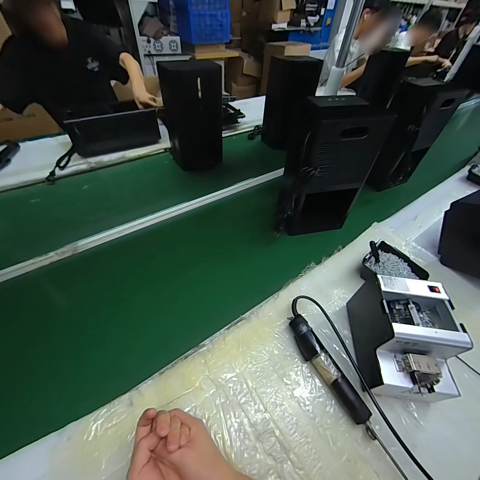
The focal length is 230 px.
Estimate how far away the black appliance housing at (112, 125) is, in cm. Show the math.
Edges: (67, 134), (157, 116)
True size ≈ 40.4 cm
Size in pixels = √((157 − 67)² + (134 − 116)²) = 92 px
Distance = focal length × true size ÷ size in pixels = 230 × 40.4 ÷ 92 = 101.0 cm
